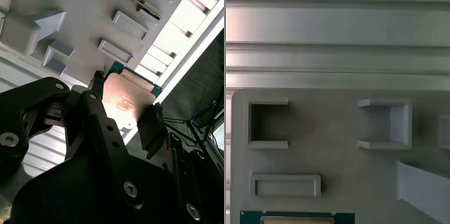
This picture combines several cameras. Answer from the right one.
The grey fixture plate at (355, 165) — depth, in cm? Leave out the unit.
34.5
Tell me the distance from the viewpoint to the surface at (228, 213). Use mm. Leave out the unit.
333
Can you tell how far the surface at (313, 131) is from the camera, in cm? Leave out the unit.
34.0
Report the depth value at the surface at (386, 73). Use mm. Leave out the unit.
358
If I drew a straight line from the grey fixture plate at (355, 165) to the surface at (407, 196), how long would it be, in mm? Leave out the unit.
48
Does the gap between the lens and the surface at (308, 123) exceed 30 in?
No
